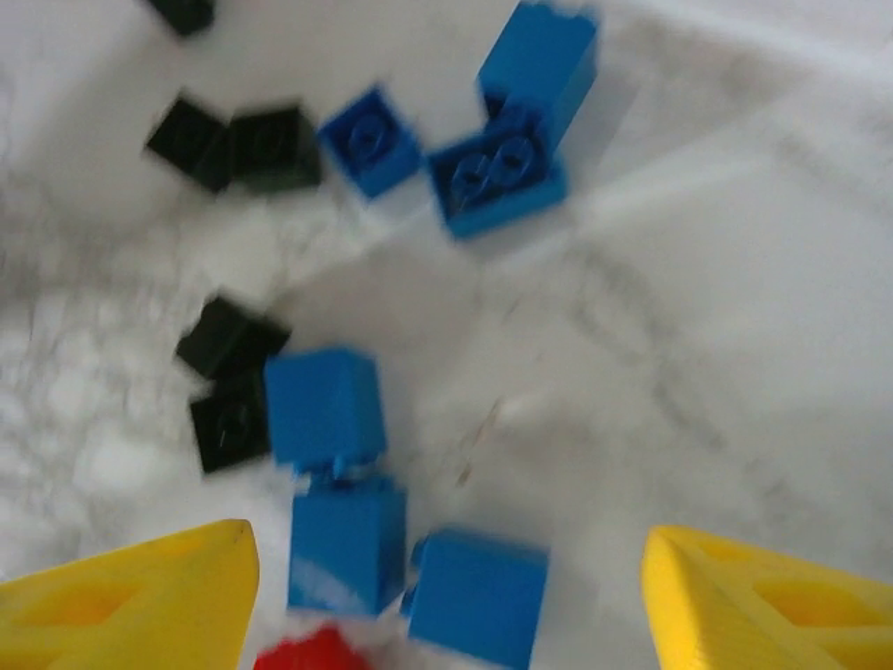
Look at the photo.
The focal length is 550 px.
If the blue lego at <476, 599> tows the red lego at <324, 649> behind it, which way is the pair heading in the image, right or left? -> Right.
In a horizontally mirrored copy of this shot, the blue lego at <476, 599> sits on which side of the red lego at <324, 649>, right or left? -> Left.
